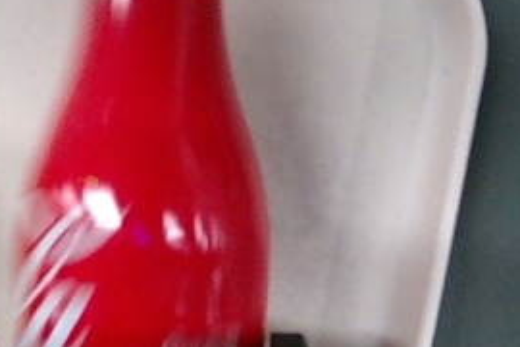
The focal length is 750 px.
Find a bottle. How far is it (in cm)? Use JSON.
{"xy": [141, 276], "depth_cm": 12.5}
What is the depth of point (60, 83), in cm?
20.2
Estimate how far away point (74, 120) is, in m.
0.136
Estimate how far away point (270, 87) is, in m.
0.195
